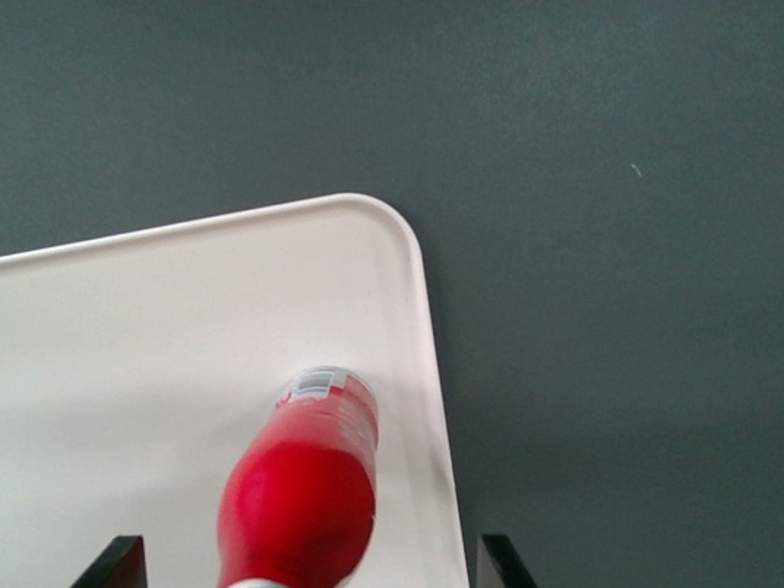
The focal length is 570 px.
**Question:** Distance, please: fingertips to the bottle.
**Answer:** approx. 1.9 centimeters

